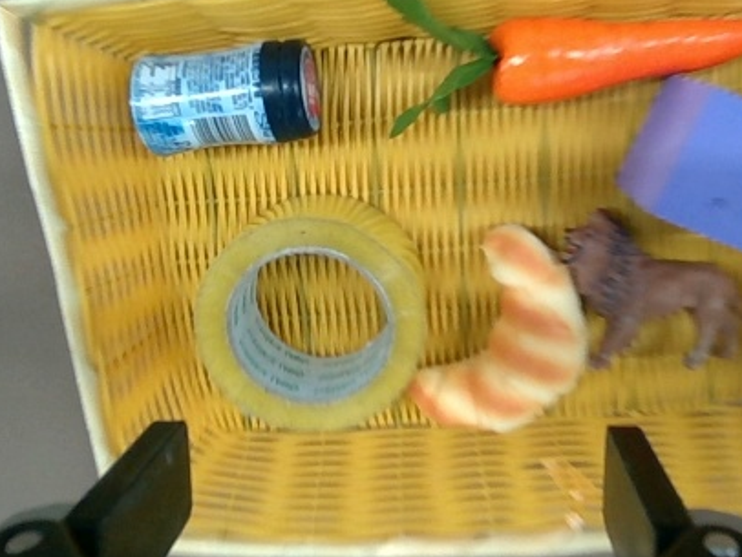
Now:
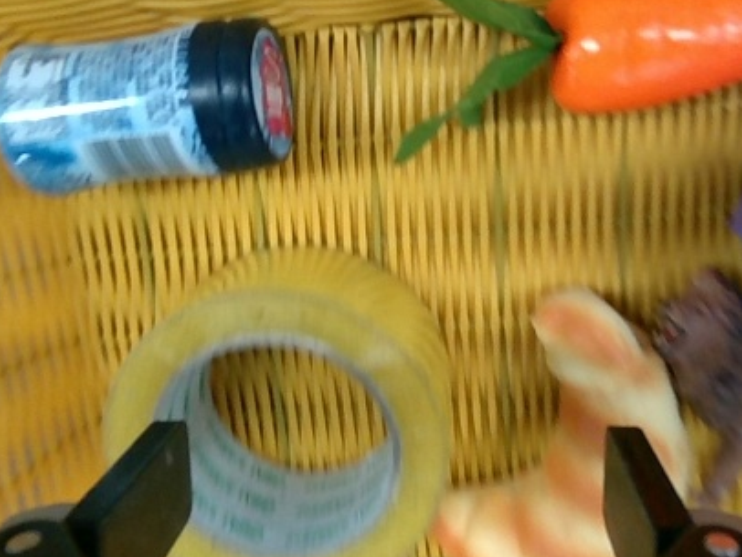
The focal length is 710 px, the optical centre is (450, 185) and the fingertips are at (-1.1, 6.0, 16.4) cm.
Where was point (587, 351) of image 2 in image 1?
[518, 264]
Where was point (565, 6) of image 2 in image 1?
[501, 35]
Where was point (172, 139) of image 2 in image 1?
[248, 118]
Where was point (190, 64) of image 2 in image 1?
[261, 70]
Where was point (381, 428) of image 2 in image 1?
[376, 324]
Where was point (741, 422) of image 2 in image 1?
[619, 310]
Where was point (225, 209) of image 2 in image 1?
[270, 168]
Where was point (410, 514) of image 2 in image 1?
[399, 367]
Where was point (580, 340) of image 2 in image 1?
[513, 257]
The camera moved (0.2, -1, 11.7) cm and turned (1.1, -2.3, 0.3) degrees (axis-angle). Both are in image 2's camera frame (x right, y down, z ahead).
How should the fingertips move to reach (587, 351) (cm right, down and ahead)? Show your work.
Same point in image 1: (518, 264)
Lens distortion: small
With the camera's turn undone = (518, 264) rotated by (-1.1, 2.3, -0.3) degrees = (548, 278)
Shift in y = 278 - 351 = -73 px
Pixels from centre = 278 - 185 = 93 px
Depth = (focal length * move down - pixels from centre * move ahead) / shift = (710 * (-1) - 93 * 11.7) / (-73) = (-710 - 1088.1) / (-73) = -1798.1 / (-73) = 24.6 cm
Right of the camera = (x - centre x) * depth / focal length = (587 - 450) * 24.6 / 710 = 4.7 cm
Down from the camera = (y - centre y) * depth / focal length = (351 - 185) * 24.6 / 710 = 5.8 cm
Offset = (right, down, depth) - fingertips = (4.7, 5.8, 24.6) - (-1.1, 6.0, 16.4) = (5.8, -0.2, 8.2) cm
Between the fingers? no
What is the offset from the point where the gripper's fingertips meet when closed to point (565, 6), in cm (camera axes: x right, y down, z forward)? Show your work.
Same point in image 1: (501, 35)
Lens distortion: small
With the camera's turn undone = (501, 35) rotated by (-1.1, 2.3, -0.3) degrees = (529, 48)
Shift in y = 48 - 6 = 42 px
Pixels from centre = 48 - 185 = -137 px
Depth = (focal length * move down - pixels from centre * move ahead) / shift = (710 * (-1) - (-137) * 11.7) / 42 = (-710 - (-1602.9)) / 42 = 892.9 / 42 = 21.3 cm
Right of the camera = (x - centre x) * depth / focal length = (565 - 450) * 21.3 / 710 = 3.5 cm
Down from the camera = (y - centre y) * depth / focal length = (6 - 185) * 21.3 / 710 = -5.4 cm
Offset = (right, down, depth) - fingertips = (3.5, -5.4, 21.3) - (-1.1, 6.0, 16.4) = (4.6, -11.4, 4.9) cm
Between the fingers? no
